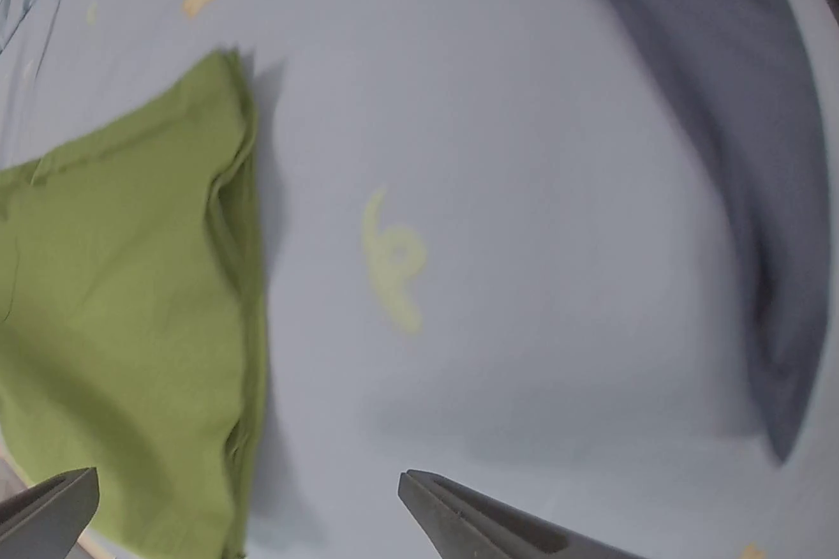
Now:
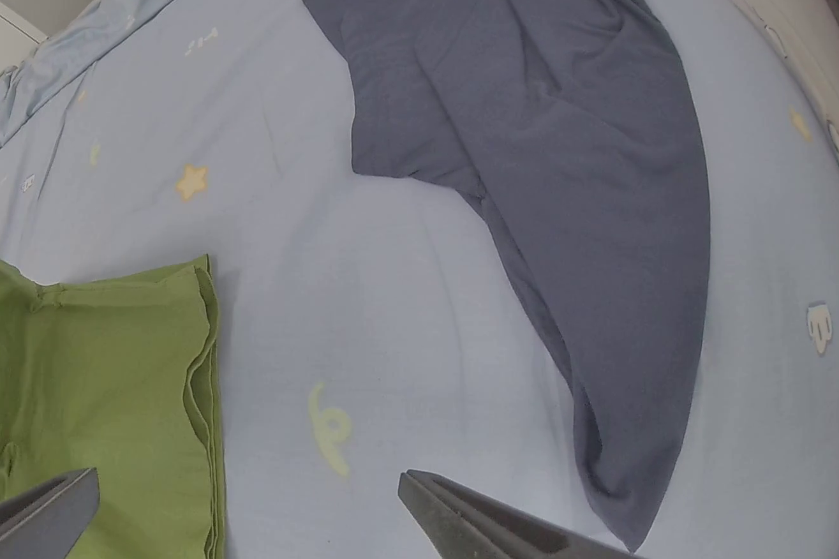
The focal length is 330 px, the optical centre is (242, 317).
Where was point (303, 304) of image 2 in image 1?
[356, 84]
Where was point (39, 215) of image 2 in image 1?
[38, 93]
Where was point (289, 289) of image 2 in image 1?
[334, 70]
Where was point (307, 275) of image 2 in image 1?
[360, 49]
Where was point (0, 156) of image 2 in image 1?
[2, 59]
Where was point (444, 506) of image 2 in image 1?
on the gripper
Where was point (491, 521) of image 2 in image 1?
on the gripper
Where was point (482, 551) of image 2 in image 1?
on the gripper
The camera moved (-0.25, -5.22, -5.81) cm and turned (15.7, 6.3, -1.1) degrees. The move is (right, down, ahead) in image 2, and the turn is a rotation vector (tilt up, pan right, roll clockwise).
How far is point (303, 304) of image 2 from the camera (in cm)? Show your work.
Match in image 1: (356, 84)
Lens distortion: too large to triangulate
Depth by eye ≈ 20.0 cm
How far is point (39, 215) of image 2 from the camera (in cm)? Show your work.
Match in image 1: (38, 93)
Lens distortion: too large to triangulate
Depth by eye ≈ 45.1 cm
